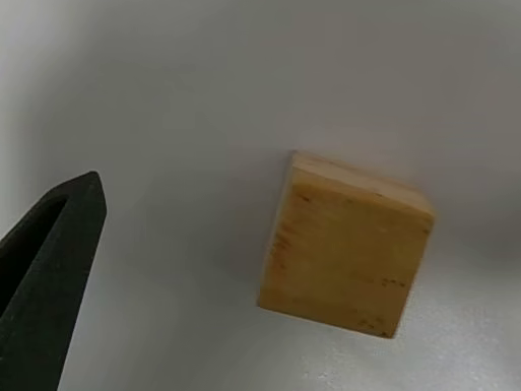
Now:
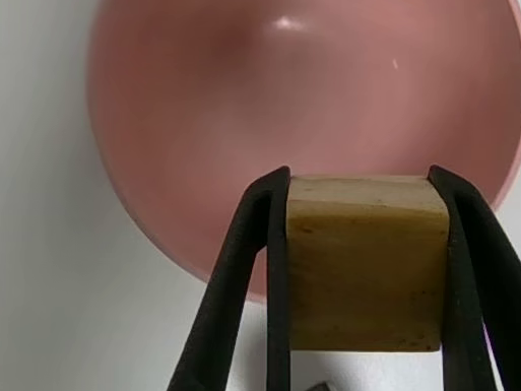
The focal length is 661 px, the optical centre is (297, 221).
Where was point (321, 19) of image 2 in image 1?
out of view
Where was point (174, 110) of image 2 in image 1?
out of view
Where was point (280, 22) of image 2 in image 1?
out of view
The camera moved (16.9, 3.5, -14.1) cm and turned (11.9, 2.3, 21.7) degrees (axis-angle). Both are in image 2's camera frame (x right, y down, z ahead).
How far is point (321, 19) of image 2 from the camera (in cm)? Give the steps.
In image 1: out of view, so can't triangulate
Estimated depth ≈ 28.2 cm
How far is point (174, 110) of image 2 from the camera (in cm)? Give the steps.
In image 1: out of view, so can't triangulate
Estimated depth ≈ 26.3 cm
